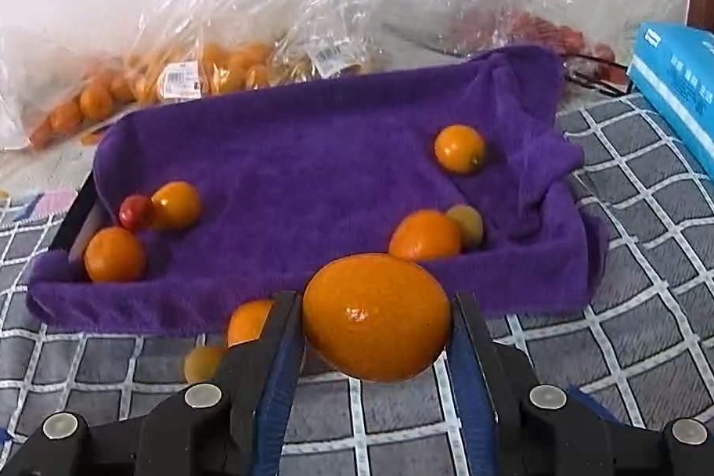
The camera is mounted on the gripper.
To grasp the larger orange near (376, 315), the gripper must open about 1.3 inches.
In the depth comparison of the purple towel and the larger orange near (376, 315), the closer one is the larger orange.
